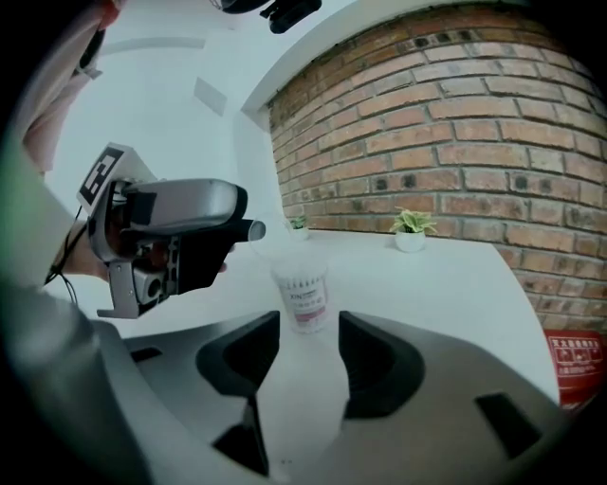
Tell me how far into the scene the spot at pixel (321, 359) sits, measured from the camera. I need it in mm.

Around 105 mm.

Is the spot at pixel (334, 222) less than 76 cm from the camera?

Yes.

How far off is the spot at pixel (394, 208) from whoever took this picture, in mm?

I'd estimate 360 mm.

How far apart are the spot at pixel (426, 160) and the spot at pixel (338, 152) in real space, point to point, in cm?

The distance is about 26.9 cm.

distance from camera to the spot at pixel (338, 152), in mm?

That's 427 mm.

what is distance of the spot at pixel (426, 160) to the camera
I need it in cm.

Depth: 26.3 cm.

